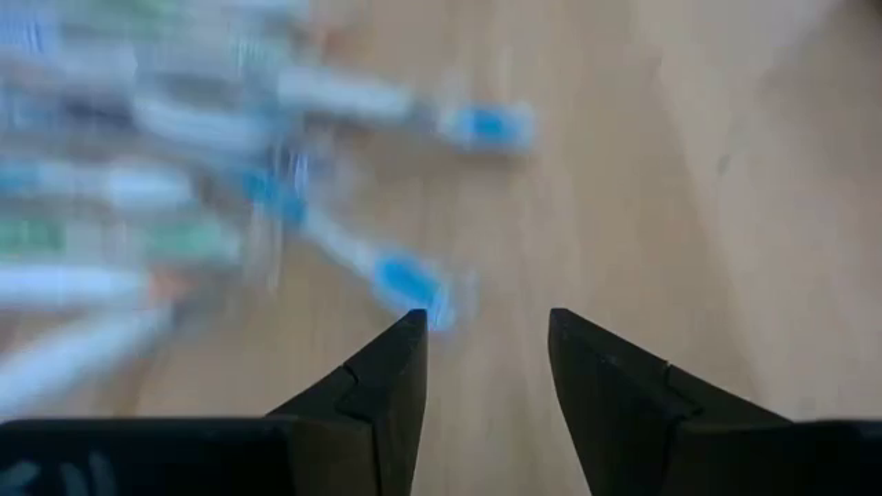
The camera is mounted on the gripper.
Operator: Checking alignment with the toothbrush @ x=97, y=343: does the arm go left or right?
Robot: Pretty sure it's left.
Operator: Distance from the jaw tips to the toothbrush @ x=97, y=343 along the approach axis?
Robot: Close to 0.020 m.
